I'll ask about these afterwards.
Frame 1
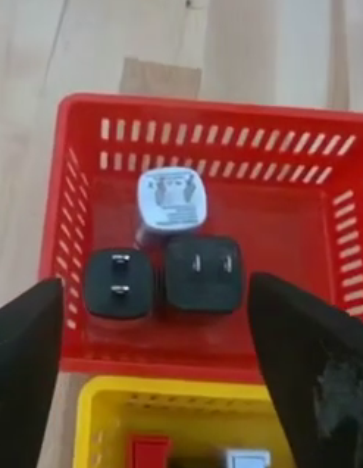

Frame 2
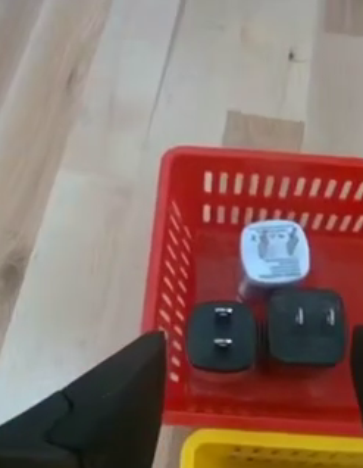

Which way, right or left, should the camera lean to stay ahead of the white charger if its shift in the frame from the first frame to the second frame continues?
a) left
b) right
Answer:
b
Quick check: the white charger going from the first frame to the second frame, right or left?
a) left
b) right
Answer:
b
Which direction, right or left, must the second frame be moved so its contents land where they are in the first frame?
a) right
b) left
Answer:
b
